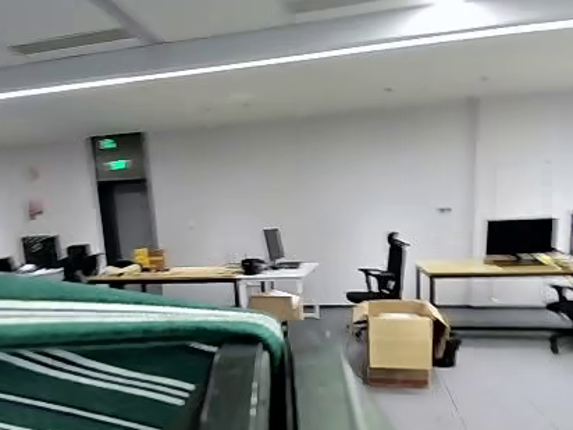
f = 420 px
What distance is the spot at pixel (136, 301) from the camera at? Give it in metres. 0.103 metres
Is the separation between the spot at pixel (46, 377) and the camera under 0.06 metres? No
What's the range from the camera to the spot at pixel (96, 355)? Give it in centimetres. 9.6 centimetres
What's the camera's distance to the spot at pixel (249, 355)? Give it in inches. 3.0 inches
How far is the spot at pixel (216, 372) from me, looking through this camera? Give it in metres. 0.072 metres
